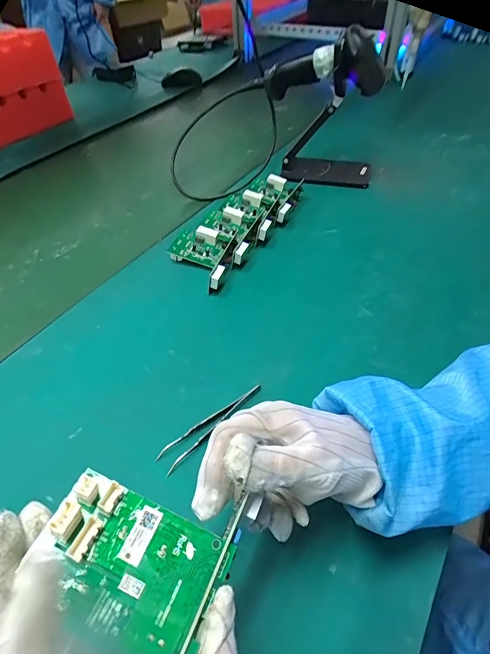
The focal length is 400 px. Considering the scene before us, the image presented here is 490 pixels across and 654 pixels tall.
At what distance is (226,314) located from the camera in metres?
0.48

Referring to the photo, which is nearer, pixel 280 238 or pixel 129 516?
pixel 129 516

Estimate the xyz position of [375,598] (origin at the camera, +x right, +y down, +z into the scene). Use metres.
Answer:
(0.090, 0.188, 0.276)

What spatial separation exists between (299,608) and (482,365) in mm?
235

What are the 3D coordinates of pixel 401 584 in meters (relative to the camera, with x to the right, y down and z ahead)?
(0.109, 0.180, 0.279)

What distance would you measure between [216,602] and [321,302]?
0.36 metres

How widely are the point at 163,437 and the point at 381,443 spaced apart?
0.20 m

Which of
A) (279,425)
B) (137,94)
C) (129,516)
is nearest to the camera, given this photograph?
(129,516)

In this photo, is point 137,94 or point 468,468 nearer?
point 468,468

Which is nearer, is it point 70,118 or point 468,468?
point 468,468

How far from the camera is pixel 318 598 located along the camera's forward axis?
0.28 metres

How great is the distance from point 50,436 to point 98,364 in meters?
0.09

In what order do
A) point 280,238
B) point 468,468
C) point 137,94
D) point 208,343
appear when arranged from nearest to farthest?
point 468,468
point 208,343
point 280,238
point 137,94

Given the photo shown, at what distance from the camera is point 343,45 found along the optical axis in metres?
0.60

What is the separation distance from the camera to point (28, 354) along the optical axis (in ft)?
1.42

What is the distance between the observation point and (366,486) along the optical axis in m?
0.26

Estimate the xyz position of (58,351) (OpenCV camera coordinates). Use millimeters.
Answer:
(-205, 27, 439)

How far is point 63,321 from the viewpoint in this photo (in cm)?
47.1

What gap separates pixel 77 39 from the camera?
203.5 centimetres

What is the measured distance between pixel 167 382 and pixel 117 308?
12.9 cm

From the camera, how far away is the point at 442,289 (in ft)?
1.56

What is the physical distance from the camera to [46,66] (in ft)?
2.88

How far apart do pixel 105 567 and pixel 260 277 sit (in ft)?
1.30
